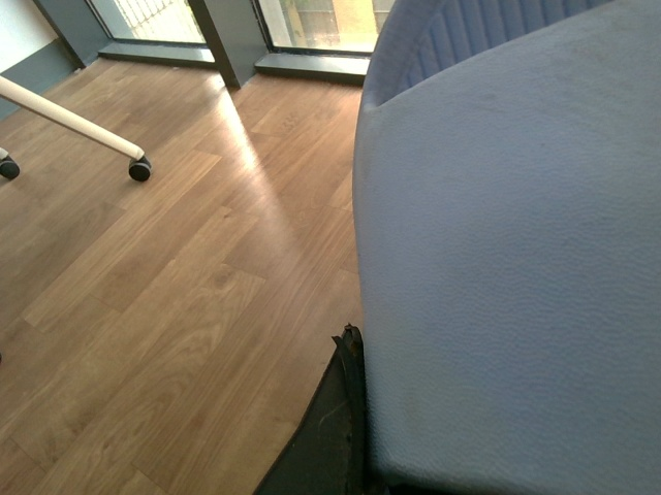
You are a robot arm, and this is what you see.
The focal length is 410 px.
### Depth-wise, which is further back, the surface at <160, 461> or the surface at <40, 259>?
surface at <40, 259>

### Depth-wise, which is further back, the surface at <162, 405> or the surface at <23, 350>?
surface at <23, 350>

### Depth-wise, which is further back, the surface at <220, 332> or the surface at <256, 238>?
surface at <256, 238>

